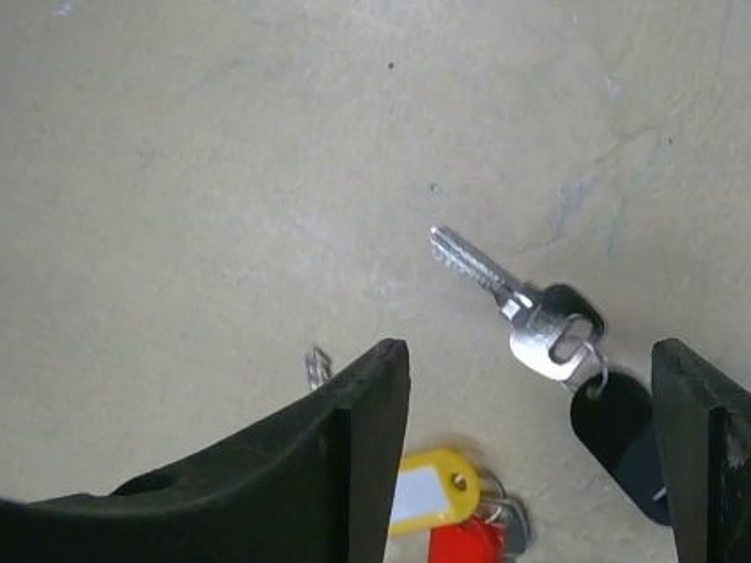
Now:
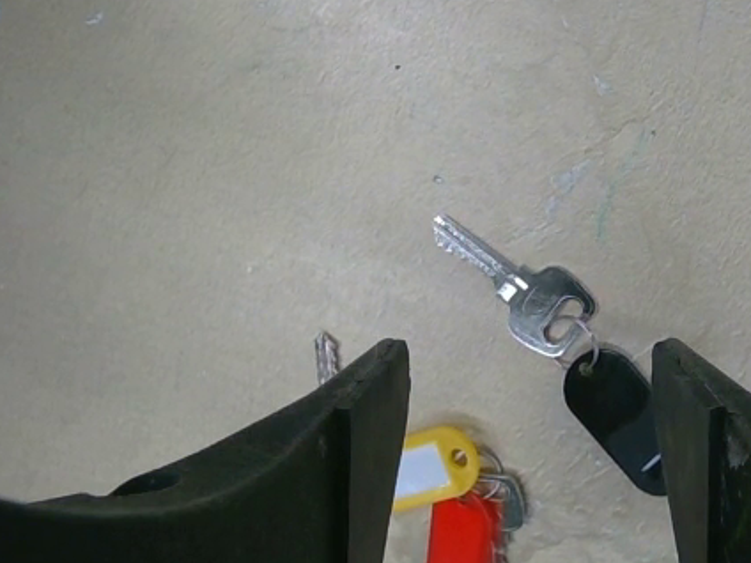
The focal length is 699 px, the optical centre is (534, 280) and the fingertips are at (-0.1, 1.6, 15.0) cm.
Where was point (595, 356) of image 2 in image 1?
[604, 379]
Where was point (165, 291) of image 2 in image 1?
[147, 301]
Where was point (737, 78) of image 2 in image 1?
out of view
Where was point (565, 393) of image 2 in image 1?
[572, 417]
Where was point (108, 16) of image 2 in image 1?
[77, 7]
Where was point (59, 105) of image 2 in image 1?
[27, 102]
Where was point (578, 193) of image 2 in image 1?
[587, 205]
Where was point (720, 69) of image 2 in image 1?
[745, 72]
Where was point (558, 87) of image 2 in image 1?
[567, 90]
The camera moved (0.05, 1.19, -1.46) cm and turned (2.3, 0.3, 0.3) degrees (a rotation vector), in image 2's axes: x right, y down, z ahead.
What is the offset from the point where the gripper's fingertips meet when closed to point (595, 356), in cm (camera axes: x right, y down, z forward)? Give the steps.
In image 1: (604, 379)
Lens distortion: small
Corrected for the turn = (604, 379) rotated by (-2.3, -0.3, -0.3) degrees = (601, 407)
Shift in y = 407 - 356 = 51 px
Pixels from centre = 407 - 280 = 127 px
Depth = (focal length × move down - pixels from centre × move ahead) / shift = (699 × 1.19 - 127 × (-1.46)) / 51 = (831.81 - (-185.42)) / 51 = 1017.23 / 51 = 19.9 cm
Right of the camera = (x - centre x) × depth / focal length = (595 - 534) × 19.9 / 699 = 1.7 cm
Down from the camera = (y - centre y) × depth / focal length = (356 - 280) × 19.9 / 699 = 2.2 cm
Offset = (right, down, depth) - fingertips = (1.7, 2.2, 19.9) - (-0.1, 1.6, 15.0) = (1.8, 0.6, 4.9) cm
Would closing now pinch that exact spot? no
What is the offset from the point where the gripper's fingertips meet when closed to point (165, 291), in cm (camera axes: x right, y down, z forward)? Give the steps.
In image 1: (147, 301)
Lens distortion: small
Corrected for the turn = (147, 301) rotated by (-2.3, -0.3, -0.3) degrees = (142, 331)
Shift in y = 331 - 291 = 40 px
Pixels from centre = 331 - 280 = 51 px
Depth = (focal length × move down - pixels from centre × move ahead) / shift = (699 × 1.19 - 51 × (-1.46)) / 40 = (831.81 - (-74.46)) / 40 = 906.27 / 40 = 22.7 cm
Right of the camera ≈ -12.2 cm
Down from the camera ≈ 0.4 cm
Offset = (right, down, depth) - fingertips = (-12.2, 0.4, 22.7) - (-0.1, 1.6, 15.0) = (-12.1, -1.2, 7.7) cm
Would closing now pinch that exact spot? no
